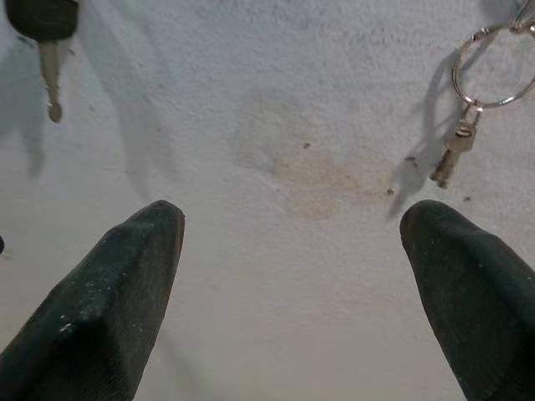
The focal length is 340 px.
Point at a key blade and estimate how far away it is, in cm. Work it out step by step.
Pixel: (47, 48)
Opposite edges: (47, 42), (56, 121)
Span in the image = √((56 − 47)² + (121 − 42)²) = 80 px
Actual span ≈ 4.5 cm
Depth = focal length × actual span / span in the image = 340 × 4.5 / 80 = 19.1 cm
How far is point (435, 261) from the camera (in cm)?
8.4
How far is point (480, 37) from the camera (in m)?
0.161
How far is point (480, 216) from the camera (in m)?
0.219
